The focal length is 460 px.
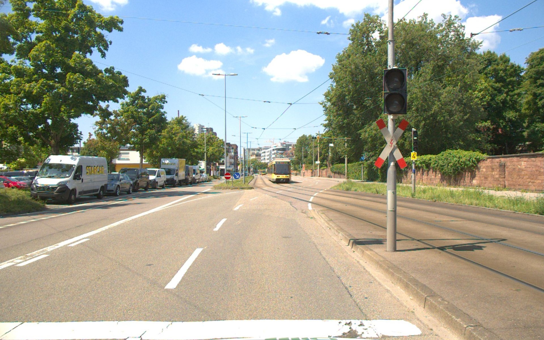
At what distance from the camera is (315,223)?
13115mm

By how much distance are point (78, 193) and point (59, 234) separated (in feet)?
47.8

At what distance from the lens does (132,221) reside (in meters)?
14.0

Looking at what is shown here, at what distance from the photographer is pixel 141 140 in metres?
47.5

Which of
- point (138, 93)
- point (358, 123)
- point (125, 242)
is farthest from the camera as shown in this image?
point (358, 123)

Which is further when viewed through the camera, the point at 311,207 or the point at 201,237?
the point at 311,207

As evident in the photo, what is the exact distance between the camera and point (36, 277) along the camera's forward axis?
21.8 feet

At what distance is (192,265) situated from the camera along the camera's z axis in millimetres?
7425

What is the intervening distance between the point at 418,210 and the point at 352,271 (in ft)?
32.9

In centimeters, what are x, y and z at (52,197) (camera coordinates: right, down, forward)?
(-1124, 136, 2364)

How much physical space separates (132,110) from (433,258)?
44539mm

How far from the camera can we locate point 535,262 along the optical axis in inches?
273

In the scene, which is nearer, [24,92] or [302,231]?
[302,231]

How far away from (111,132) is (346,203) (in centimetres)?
2641

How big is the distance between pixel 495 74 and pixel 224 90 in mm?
51237

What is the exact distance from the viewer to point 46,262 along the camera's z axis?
7.76 m

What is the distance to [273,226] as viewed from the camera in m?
12.4

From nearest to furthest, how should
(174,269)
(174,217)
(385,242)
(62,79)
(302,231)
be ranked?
(174,269)
(385,242)
(302,231)
(174,217)
(62,79)

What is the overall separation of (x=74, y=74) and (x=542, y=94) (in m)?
71.3

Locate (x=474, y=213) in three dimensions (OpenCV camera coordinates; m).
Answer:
(6.57, 1.35, 14.83)

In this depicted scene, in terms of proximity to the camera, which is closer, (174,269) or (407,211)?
(174,269)

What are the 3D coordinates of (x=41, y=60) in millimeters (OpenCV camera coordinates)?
(-12791, -5791, 25564)

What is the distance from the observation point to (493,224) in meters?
11.7
